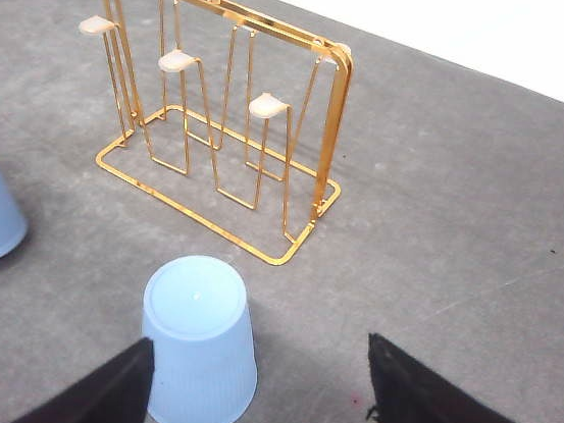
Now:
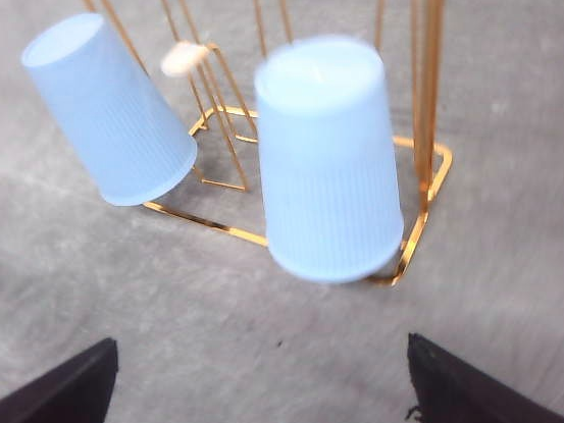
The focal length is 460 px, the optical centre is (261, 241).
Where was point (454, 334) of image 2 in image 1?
[310, 304]
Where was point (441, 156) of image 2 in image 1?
[333, 189]
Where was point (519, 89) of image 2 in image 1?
[396, 158]
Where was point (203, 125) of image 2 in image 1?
[161, 116]
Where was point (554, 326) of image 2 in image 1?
[373, 311]
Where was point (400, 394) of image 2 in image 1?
[265, 334]
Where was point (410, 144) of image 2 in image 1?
[314, 174]
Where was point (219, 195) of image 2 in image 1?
[163, 173]
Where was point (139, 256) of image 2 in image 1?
[85, 201]
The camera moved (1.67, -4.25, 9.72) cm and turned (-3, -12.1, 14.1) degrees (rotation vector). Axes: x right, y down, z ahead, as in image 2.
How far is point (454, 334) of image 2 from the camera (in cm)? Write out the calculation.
Same point in image 1: (310, 304)
Lens distortion: small
Without the rotation = (310, 304) rotated by (3, 12.1, -14.1) degrees = (422, 256)
Disparity in y = 256 - 334 = -78 px
Pixels from centre = 256 - 241 = 15 px
Depth = (focal length * move down - pixels from centre * move ahead) / disparity = (460 * (-4.25) - 15 * 9.72) / (-78) = (-1955 - 145.8) / (-78) = -2100.8 / (-78) = 26.9 cm
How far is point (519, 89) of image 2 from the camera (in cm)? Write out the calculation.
Same point in image 1: (396, 158)
Lens distortion: small
Without the rotation = (396, 158) rotated by (3, 12.1, -14.1) degrees = (481, 78)
Disparity in x = 481 - 519 = -38 px
Pixels from centre = 481 - 261 = 220 px
Depth = (focal length * move right - pixels from centre * move ahead) / disparity = (460 * 1.67 - 220 * 9.72) / (-38) = (768.2 - 2138.4) / (-38) = -1370.2 / (-38) = 36.1 cm
